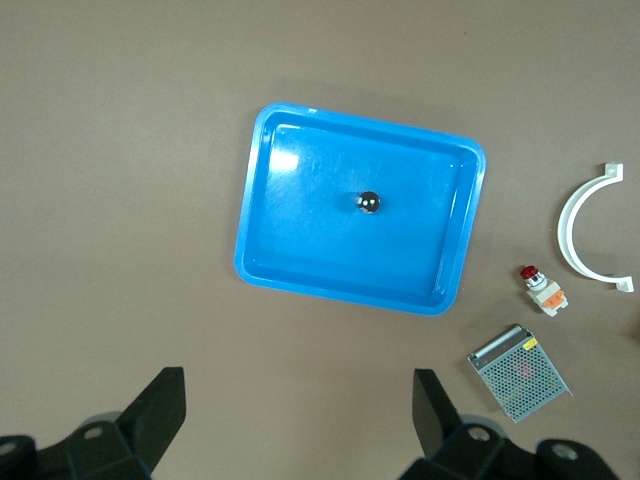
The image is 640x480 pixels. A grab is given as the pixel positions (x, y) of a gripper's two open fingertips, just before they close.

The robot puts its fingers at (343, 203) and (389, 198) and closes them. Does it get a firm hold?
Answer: Yes

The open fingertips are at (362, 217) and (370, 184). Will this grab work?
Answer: Yes

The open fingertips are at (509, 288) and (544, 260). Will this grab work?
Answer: Yes

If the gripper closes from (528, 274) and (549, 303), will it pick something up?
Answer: No

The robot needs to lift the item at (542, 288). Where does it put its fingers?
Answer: [[523, 301], [553, 276]]

